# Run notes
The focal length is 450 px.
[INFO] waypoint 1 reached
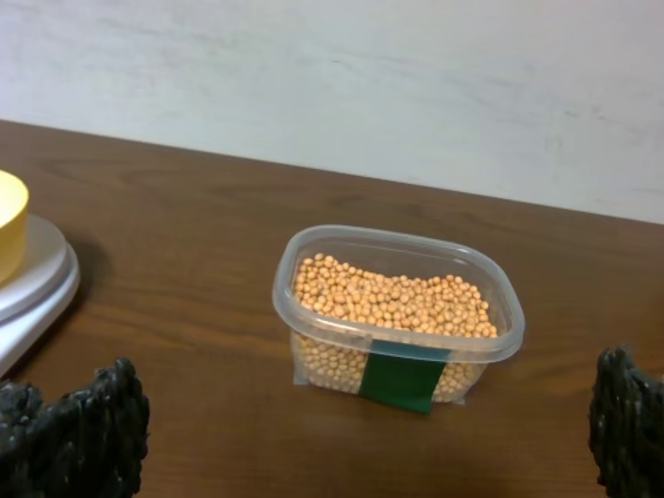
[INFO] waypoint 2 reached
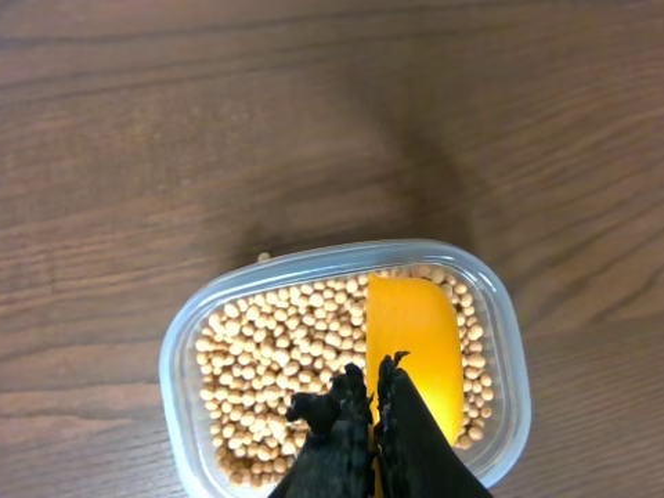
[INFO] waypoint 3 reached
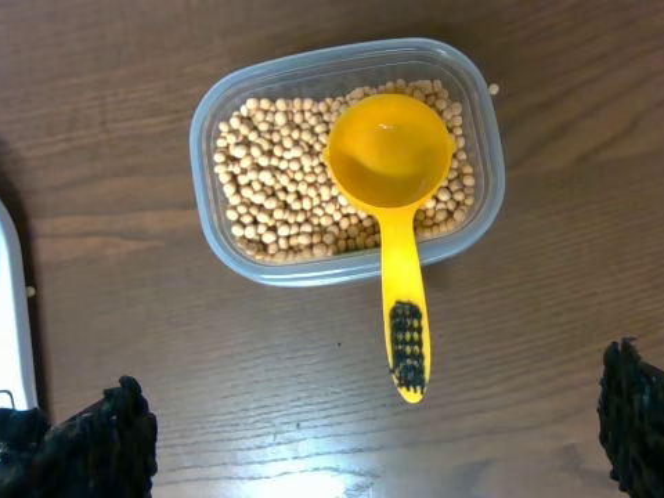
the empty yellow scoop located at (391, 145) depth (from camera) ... 0.247 m
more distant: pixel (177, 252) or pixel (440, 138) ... Pixel (177, 252)
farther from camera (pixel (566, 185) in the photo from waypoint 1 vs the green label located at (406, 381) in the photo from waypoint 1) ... Pixel (566, 185) in the photo from waypoint 1
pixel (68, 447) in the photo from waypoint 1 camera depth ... 0.076 m
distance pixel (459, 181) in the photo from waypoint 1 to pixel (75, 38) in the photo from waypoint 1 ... 0.514 m
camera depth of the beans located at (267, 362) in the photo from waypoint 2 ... 0.222 m
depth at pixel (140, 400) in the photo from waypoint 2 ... 0.274 m
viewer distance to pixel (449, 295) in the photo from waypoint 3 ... 0.298 m
